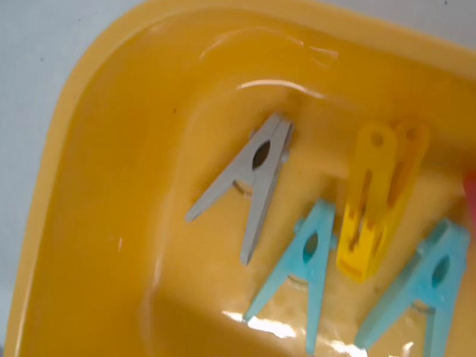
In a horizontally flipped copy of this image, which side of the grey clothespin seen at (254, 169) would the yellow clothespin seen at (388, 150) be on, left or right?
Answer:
left
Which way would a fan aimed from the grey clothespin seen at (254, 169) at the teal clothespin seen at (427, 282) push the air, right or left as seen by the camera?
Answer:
right
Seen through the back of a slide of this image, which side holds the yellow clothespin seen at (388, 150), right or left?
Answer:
left
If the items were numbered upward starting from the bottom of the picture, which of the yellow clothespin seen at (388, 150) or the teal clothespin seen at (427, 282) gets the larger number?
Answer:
the yellow clothespin
